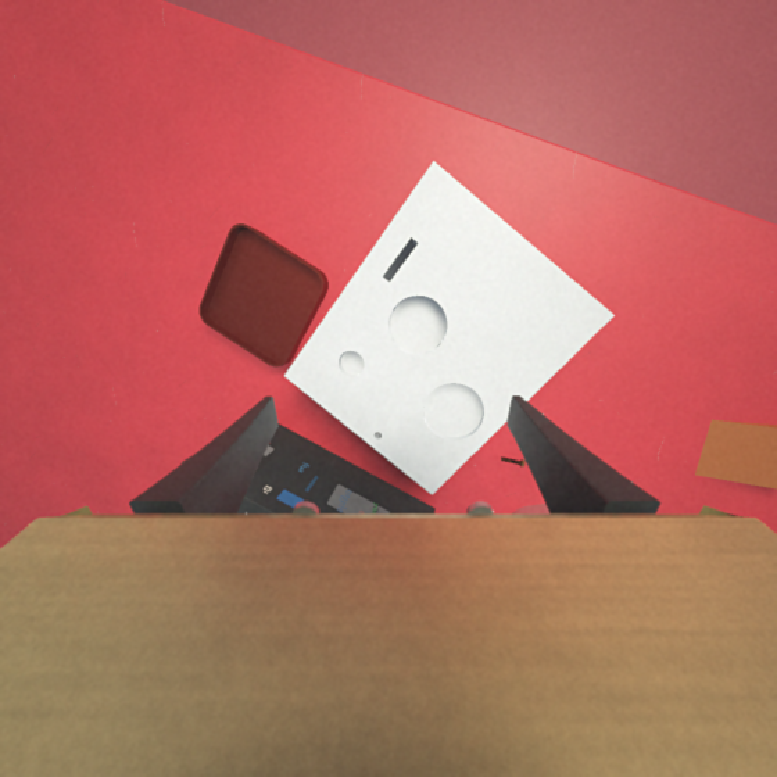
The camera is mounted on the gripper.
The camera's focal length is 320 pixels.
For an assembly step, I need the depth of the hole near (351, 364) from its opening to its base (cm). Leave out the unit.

0.8

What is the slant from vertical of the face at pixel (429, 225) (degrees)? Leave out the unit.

90

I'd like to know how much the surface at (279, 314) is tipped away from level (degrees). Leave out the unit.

0

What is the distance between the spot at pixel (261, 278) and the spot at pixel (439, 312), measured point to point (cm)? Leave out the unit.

16.4

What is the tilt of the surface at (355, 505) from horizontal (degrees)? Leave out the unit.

90

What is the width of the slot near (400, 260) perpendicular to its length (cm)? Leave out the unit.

0.6

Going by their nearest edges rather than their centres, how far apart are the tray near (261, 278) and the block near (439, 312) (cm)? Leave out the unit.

1.7

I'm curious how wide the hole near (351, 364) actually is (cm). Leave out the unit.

2.0

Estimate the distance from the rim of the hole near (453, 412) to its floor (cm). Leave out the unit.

0.6

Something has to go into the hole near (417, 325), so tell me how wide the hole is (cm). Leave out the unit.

4.1

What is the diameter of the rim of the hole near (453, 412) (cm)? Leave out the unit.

4.4

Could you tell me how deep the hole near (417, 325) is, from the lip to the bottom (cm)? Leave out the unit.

1.0

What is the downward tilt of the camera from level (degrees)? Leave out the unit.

73

